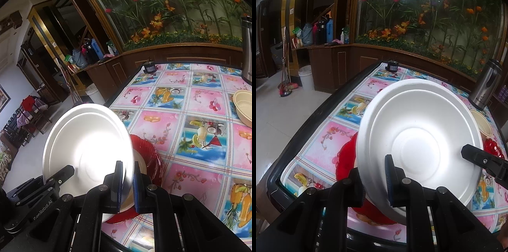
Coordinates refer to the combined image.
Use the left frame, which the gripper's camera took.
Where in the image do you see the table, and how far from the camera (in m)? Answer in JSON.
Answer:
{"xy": [190, 101], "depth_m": 0.343}

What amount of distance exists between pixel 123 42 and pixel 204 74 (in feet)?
4.128

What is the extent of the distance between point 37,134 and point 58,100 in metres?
1.320

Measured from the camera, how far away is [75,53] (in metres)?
1.470

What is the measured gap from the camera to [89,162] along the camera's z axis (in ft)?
0.572

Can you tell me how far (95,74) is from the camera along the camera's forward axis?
5.299ft

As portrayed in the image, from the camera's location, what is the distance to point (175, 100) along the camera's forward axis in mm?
373

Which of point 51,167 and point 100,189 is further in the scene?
point 51,167

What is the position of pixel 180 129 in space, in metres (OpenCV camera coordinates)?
(0.145, 0.008, 0.291)

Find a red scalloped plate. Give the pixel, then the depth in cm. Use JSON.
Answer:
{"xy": [148, 153], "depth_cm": 24.6}

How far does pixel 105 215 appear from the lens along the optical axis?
0.331 feet

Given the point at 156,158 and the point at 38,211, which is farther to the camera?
the point at 156,158

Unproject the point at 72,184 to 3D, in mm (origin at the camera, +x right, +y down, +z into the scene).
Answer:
(-87, 92, 160)

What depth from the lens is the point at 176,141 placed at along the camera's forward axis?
0.274 meters

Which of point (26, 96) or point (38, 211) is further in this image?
point (26, 96)

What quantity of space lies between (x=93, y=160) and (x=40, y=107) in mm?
3148

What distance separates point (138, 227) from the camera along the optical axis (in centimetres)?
16.8

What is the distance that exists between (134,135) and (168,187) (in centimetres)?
14.1

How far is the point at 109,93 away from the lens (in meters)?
1.817

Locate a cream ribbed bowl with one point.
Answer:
[251, 111]
